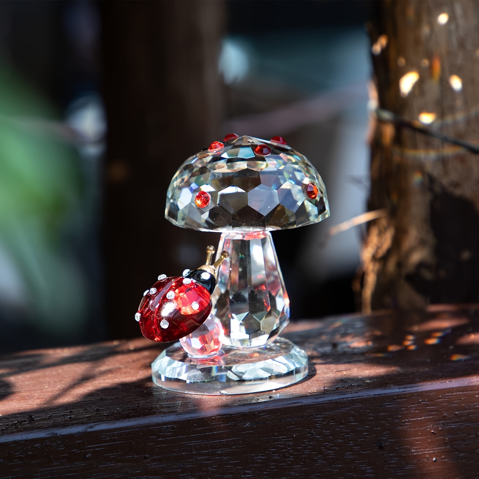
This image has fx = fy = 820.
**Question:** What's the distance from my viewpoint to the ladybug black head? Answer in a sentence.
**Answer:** It's roughly 208 mm from the lens.

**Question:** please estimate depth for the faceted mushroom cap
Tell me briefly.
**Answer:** Approximately 200 mm.

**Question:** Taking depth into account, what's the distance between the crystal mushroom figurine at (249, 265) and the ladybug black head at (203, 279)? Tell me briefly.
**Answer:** Approximately 15 mm.

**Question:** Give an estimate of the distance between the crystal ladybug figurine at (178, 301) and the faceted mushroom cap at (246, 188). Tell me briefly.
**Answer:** approx 32 mm

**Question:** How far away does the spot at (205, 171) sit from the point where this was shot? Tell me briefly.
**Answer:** Estimated at 205 mm.

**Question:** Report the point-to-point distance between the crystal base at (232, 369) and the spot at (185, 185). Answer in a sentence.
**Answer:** That's roughly 49 mm.

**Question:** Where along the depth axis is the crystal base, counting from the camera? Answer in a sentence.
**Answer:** I'd estimate 210 mm.

